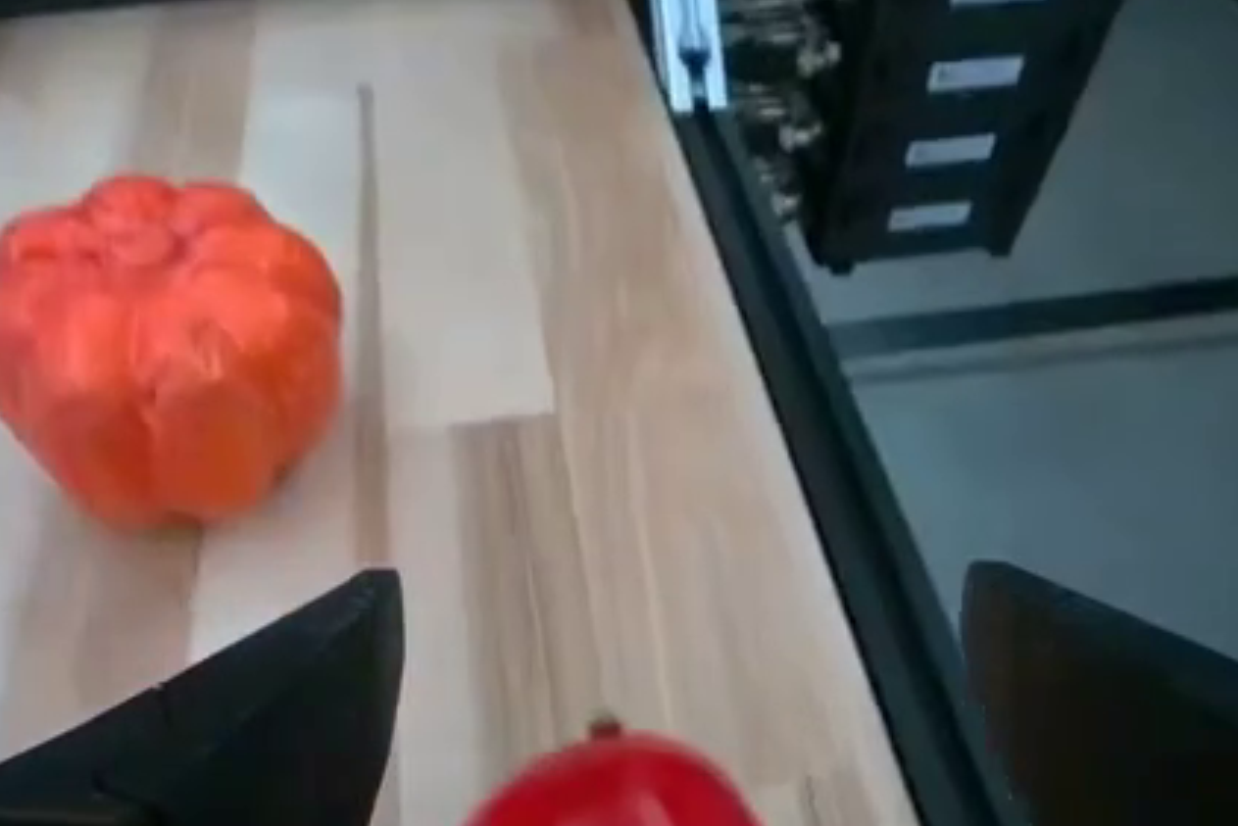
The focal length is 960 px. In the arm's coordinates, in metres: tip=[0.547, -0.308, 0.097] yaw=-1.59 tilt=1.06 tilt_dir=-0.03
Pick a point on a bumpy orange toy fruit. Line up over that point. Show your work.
Bumpy orange toy fruit: at (157, 304)
Spot straight below the gripper: (656, 781)
Error right in the picture ≈ -0.099 m
Error up in the picture ≈ 0.089 m
Picture right, in the arm's axes = (cos(yaw), sin(yaw)) = (cos(-1.59), sin(-1.59)) = (-0.019, -1.000)
Picture up, in the arm's axes = (-sin(yaw), cos(yaw)) = (1.000, -0.019)
Move = error right × picture right + error up × picture up = -0.099 × (-0.019, -1.000) + 0.089 × (1.000, -0.019) = (0.091, 0.097) m
Target = tip + move = (0.547, -0.308) + (0.091, 0.097) = (0.638, -0.211) m
Length of the move = √(0.091² + 0.097²) = 0.133 m
Lined up already (within 0.02 m)? 0.133 ≥ 0.02, so no
